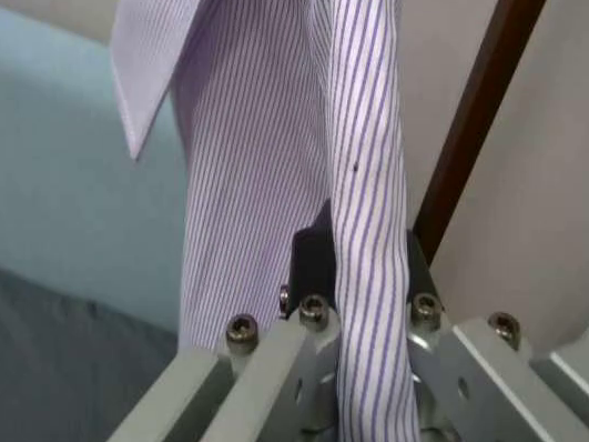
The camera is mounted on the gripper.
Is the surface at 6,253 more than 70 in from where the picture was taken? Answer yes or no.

no

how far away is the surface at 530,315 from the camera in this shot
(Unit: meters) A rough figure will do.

0.70

